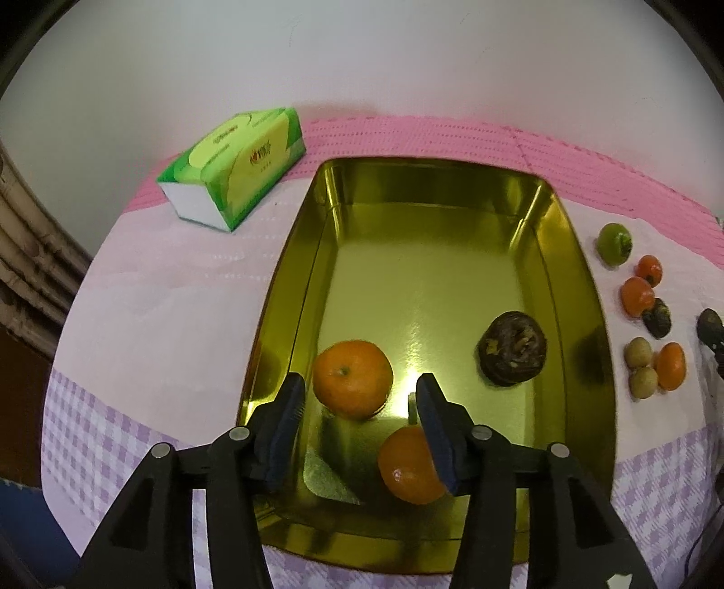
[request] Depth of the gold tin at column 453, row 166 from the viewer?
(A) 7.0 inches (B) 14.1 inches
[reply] (A) 7.0 inches
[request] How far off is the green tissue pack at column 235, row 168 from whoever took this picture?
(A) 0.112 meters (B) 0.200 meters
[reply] (B) 0.200 meters
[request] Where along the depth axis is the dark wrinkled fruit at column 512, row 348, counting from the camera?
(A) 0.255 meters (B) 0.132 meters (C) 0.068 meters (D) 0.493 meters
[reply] (B) 0.132 meters
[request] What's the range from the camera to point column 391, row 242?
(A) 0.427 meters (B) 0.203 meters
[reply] (B) 0.203 meters
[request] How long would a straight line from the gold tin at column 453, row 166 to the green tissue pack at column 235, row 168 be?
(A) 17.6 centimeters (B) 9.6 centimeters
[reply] (A) 17.6 centimeters
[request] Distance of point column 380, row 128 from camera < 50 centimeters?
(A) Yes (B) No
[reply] (A) Yes
